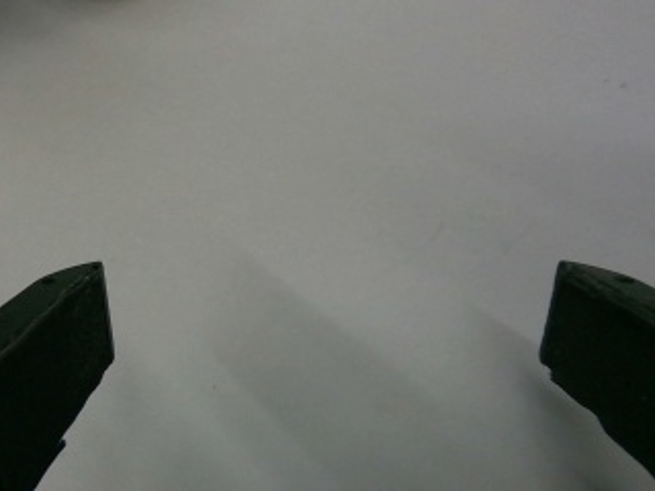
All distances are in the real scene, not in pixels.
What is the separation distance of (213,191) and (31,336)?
0.100 m

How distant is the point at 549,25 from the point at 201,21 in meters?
0.155

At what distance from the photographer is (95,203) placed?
0.528 ft

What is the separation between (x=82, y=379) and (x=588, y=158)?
14.6cm

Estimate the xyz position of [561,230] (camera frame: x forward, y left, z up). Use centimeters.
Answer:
(12.9, -6.4, 0.4)

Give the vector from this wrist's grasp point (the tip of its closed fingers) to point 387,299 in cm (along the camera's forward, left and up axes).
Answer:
(1.2, -1.9, -0.9)

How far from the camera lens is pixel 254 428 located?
4.37 inches

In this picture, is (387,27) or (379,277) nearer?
(379,277)

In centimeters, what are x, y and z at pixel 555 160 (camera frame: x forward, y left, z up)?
(14.2, -6.9, 2.6)

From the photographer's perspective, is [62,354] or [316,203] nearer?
[62,354]

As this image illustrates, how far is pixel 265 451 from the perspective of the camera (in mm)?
108

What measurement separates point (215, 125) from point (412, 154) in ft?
0.255

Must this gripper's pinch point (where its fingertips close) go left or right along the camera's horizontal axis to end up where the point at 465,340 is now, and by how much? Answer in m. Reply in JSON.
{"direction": "right", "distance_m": 0.037}

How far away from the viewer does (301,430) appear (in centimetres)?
11.0

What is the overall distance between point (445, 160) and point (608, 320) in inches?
3.44

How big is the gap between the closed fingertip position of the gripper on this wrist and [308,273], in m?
0.020

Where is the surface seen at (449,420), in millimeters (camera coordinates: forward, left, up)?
(107, -28, -41)

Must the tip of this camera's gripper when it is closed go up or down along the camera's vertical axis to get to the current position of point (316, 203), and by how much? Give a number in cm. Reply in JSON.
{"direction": "up", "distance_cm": 2.0}

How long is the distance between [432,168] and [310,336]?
0.222ft

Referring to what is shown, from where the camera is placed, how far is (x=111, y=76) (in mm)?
204

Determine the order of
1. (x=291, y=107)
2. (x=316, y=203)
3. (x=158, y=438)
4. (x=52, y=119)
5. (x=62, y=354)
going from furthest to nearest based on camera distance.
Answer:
(x=52, y=119)
(x=291, y=107)
(x=316, y=203)
(x=158, y=438)
(x=62, y=354)

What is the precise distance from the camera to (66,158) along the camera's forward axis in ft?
0.582

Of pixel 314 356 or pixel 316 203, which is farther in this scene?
pixel 316 203

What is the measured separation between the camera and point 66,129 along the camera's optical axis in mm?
188

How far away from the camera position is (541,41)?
0.171 meters

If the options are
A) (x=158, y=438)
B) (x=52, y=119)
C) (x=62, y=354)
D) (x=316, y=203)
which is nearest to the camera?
(x=62, y=354)

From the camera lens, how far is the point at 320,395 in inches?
4.47
